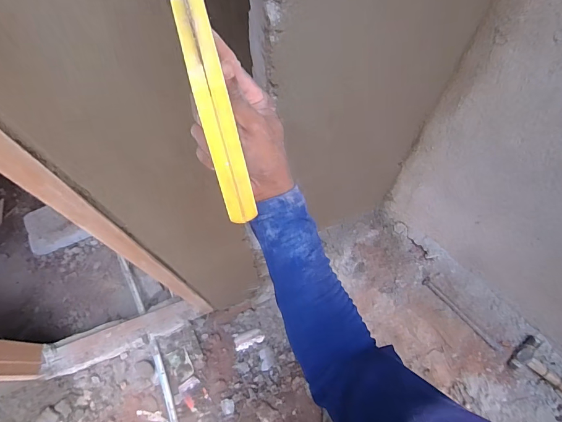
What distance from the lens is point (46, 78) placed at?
1.187 feet

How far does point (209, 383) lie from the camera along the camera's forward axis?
1.38 m

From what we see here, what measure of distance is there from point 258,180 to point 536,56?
41.9 cm

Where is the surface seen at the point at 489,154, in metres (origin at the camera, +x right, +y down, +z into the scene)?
(0.375, -0.100, 0.625)

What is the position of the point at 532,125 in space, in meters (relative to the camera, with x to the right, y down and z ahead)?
(0.385, -0.129, 0.530)

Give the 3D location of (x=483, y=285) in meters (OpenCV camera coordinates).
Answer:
(0.525, 0.194, 0.879)

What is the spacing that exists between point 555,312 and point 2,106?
1.04 meters

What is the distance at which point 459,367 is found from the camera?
890mm

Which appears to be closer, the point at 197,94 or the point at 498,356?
the point at 197,94

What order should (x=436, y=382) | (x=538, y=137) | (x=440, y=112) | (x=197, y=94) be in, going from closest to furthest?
(x=197, y=94), (x=538, y=137), (x=440, y=112), (x=436, y=382)

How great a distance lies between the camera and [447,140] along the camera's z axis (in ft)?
2.20

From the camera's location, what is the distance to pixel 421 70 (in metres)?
0.57

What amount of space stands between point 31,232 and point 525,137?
1.94 meters

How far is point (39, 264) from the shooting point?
1726 mm

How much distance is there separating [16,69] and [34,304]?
1.65 meters

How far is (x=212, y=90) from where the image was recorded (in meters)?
0.23

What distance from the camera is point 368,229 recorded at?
99.7 centimetres

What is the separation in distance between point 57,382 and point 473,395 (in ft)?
4.75

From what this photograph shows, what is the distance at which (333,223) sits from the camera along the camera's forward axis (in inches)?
39.58

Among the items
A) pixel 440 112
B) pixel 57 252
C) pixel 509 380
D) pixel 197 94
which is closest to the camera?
pixel 197 94

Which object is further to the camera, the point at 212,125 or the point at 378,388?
the point at 378,388

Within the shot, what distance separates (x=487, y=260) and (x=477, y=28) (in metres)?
0.56
